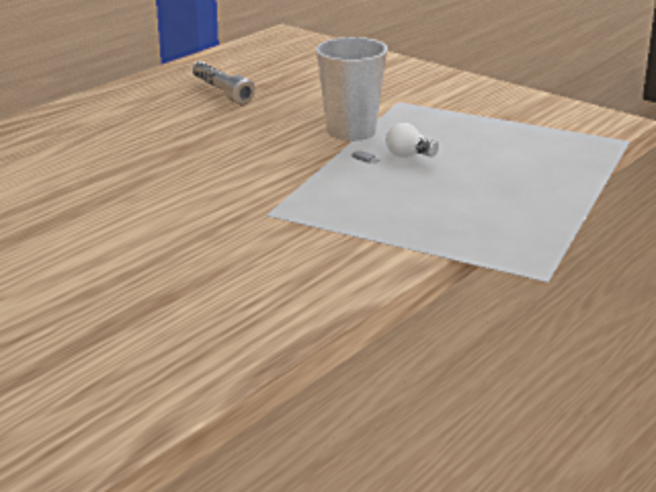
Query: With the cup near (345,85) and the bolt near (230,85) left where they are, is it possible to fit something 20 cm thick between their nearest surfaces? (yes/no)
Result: no
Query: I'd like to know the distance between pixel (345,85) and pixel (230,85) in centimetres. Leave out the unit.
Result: 17
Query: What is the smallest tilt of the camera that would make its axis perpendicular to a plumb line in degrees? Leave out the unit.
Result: 30
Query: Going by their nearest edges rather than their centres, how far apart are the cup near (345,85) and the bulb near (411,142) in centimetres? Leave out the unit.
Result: 3
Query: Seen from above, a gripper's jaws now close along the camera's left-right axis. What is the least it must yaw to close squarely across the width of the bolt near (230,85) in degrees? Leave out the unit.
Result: 37
